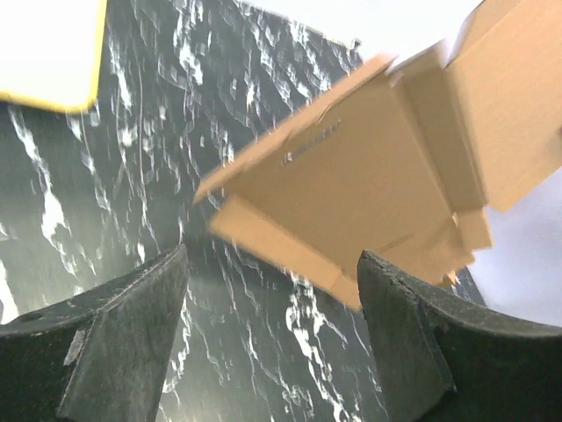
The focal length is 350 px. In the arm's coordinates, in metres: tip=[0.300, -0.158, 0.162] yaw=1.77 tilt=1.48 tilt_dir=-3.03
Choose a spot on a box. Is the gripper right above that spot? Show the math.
Box: at (369, 176)
Where the gripper would land: (129, 328)
Offset right in the picture ≈ 0.101 m
Offset up in the picture ≈ 0.102 m
Picture right, in the arm's axes = (cos(yaw), sin(yaw)) = (cos(1.77), sin(1.77)) = (-0.198, 0.980)
Picture up, in the arm's axes = (-sin(yaw), cos(yaw)) = (-0.980, -0.198)
Move = offset right · picture right + offset up · picture up = 0.101 · (-0.198, 0.980) + 0.102 · (-0.980, -0.198) = (-0.120, 0.079) m
Goal = tip + move = (0.300, -0.158) + (-0.120, 0.079) = (0.180, -0.079) m
Distance to move = √((-0.120)² + 0.079²) = 0.144 m
Lined up (within 0.02 m)? 0.144 ≥ 0.02, so no
